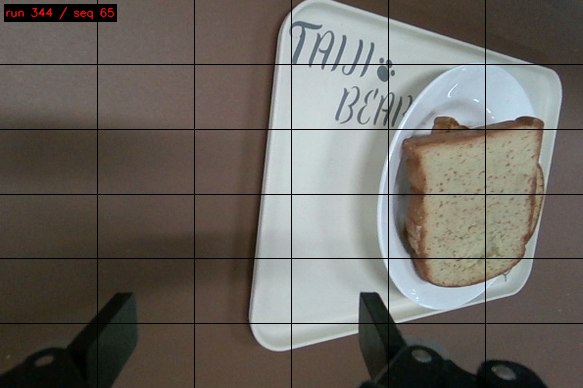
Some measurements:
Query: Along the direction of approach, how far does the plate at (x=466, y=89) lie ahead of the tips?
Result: approximately 0.181m
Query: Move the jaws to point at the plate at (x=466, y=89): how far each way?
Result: right by 0.181m; up by 0.107m
